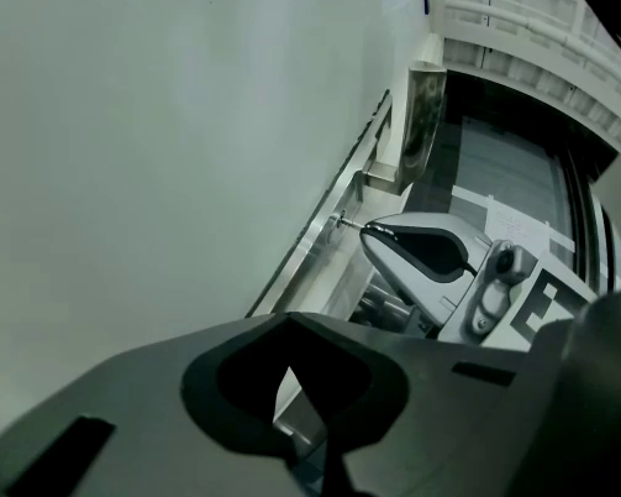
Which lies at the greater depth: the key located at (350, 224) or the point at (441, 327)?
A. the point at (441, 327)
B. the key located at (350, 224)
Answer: B
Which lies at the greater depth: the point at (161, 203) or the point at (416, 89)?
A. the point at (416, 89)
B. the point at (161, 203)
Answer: A
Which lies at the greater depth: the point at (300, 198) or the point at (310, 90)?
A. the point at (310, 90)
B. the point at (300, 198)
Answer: B
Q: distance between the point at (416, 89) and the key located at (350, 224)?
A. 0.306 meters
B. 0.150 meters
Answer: B
